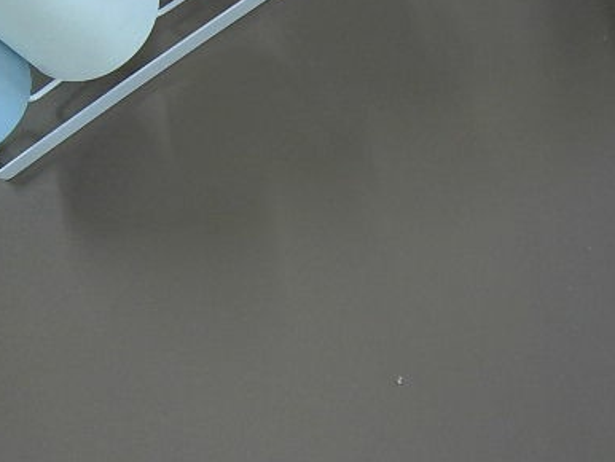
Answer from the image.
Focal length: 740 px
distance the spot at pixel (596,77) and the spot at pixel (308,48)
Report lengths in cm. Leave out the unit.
16.4
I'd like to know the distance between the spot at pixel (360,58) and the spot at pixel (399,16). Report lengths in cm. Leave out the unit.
3.3
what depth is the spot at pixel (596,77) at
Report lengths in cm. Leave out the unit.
40.0
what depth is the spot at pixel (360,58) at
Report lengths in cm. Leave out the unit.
42.4
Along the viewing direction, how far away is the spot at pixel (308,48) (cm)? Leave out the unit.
43.0
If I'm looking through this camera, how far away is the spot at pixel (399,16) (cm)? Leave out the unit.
42.3
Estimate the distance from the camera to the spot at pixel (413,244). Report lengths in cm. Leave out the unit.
40.8
